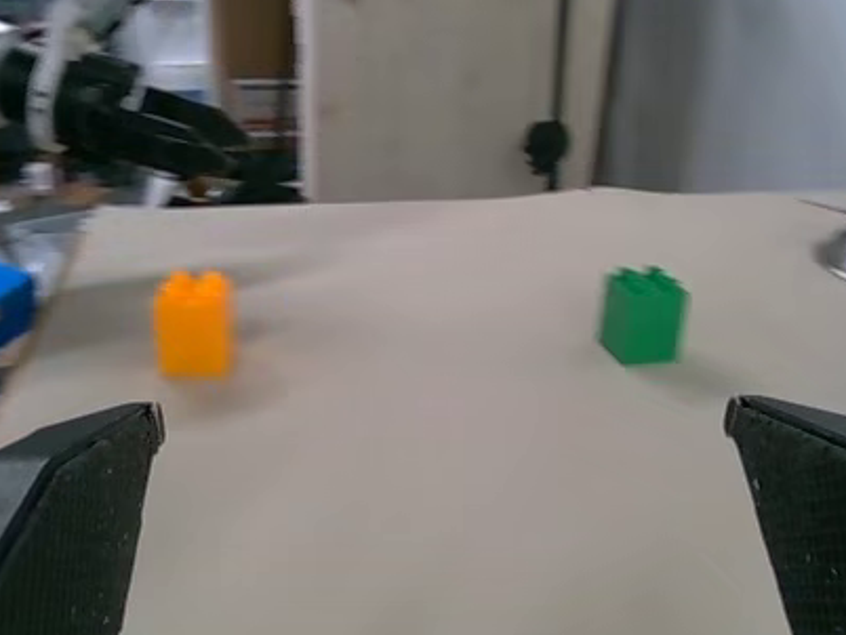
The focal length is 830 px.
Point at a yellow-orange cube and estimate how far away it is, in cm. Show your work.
Location: (196, 322)
Edge pixels: (195, 272), (195, 381)
Span in pixels = 381 - 272 = 109 px
True span ≈ 5.1 cm
Distance = focal length · true span / span in pixels = 830 · 5.1 / 109 = 38.8 cm
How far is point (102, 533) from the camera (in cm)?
8.4
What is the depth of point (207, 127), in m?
0.479
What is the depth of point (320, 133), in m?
1.204
